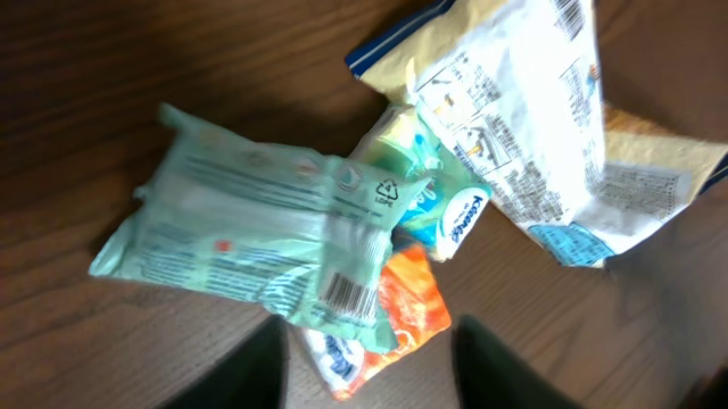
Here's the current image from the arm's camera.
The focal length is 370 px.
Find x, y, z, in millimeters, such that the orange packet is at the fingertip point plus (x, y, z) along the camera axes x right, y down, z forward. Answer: (23, 13, 90)
